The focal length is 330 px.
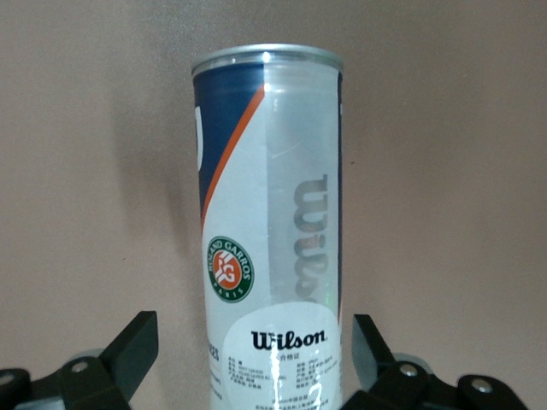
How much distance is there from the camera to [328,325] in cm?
15.8

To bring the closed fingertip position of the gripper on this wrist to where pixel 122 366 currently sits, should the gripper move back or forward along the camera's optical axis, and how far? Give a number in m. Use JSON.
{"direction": "back", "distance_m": 0.046}

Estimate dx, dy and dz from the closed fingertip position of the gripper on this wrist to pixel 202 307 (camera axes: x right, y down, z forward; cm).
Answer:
(-3.9, 0.5, 5.8)

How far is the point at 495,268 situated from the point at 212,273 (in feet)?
0.681

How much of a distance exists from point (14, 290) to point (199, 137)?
16.6 cm

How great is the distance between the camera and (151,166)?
0.207 meters

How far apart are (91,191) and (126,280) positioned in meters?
0.061

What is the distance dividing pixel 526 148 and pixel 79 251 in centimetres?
30.9

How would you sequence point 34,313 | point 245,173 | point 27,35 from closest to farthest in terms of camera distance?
point 245,173 → point 27,35 → point 34,313

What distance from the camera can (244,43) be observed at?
0.663 feet

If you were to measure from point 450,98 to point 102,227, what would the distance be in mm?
242

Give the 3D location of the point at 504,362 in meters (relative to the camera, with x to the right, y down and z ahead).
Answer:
(0.175, 0.118, 0.251)

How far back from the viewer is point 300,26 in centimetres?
20.4

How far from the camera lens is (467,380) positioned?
3.92 inches

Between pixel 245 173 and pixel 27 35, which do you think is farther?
pixel 27 35

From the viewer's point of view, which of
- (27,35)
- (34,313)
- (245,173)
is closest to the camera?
(245,173)

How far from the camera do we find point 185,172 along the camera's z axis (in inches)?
8.23

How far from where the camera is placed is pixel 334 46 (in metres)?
0.207

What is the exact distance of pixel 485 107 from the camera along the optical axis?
22.2 centimetres

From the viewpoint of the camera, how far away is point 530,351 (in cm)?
25.2

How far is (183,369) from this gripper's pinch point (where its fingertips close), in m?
0.095

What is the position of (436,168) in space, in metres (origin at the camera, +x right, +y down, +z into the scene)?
(0.109, -0.027, 0.225)

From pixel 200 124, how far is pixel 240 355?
10.8 centimetres

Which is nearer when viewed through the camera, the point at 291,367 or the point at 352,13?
the point at 291,367

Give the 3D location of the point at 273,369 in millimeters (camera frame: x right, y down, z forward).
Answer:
(-1, 73, 151)

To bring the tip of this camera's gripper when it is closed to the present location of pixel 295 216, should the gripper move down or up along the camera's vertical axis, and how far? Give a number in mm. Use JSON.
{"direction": "up", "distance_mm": 59}

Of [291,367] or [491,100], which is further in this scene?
[491,100]
